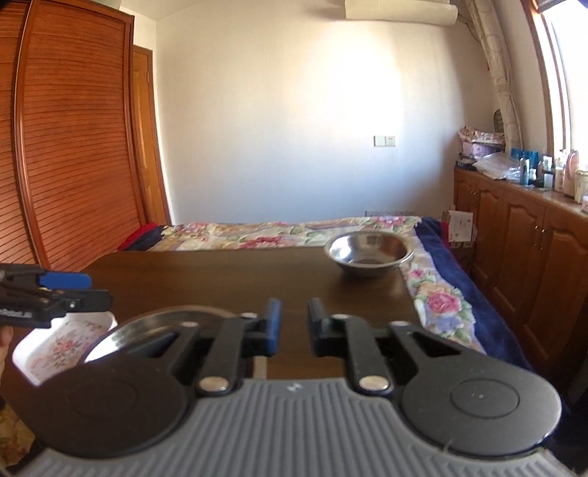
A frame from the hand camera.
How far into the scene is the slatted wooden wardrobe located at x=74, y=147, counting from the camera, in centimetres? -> 79.5 cm
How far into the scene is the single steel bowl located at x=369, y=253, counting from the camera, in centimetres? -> 39.9 cm
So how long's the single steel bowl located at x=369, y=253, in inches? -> 4.7 in
